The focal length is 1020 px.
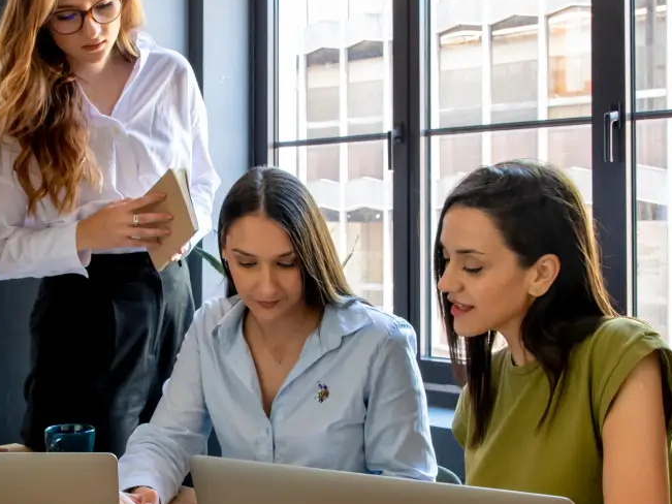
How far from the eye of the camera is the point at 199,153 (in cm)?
204

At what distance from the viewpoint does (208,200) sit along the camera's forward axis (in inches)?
78.8

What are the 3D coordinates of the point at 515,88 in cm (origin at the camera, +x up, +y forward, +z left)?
(43, 272, -47)

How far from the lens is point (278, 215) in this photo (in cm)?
161

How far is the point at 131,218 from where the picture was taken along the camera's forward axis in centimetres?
164

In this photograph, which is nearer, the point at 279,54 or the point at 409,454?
the point at 409,454

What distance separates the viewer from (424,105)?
9.37 feet

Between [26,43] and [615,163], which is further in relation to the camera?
[615,163]

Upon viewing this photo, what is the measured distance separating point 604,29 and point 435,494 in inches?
74.0

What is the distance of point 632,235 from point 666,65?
40 cm

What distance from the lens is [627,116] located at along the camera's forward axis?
2480 millimetres

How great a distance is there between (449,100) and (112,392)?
4.70 feet

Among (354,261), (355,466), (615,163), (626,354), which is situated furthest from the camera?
(354,261)

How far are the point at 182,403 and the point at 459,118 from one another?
143 cm

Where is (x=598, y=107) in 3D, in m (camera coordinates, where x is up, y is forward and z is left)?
(0.34, 2.52, -0.62)

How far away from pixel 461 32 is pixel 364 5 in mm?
343

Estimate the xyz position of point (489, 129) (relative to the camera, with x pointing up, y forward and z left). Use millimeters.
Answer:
(323, 2746, -403)

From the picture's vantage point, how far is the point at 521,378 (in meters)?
1.51

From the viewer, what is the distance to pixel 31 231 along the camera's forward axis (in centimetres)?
174

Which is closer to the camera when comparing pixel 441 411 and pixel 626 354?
pixel 626 354

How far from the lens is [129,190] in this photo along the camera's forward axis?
186 centimetres

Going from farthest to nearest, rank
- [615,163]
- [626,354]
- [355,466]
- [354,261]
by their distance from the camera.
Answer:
[354,261], [615,163], [355,466], [626,354]

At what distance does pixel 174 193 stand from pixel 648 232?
1.31m
